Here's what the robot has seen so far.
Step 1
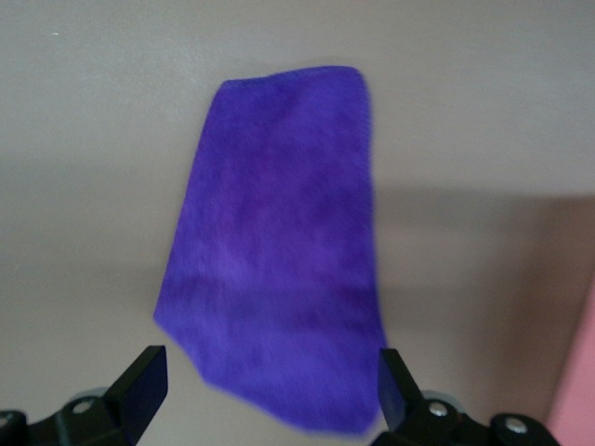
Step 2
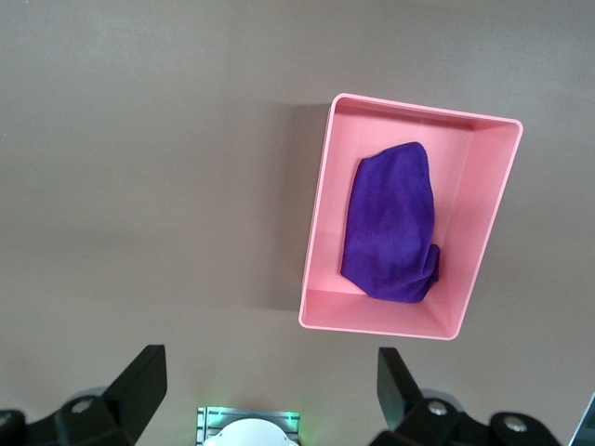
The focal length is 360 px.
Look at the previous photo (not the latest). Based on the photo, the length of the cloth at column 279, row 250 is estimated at 27.5 cm.
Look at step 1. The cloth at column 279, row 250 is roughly 15.9 cm across.
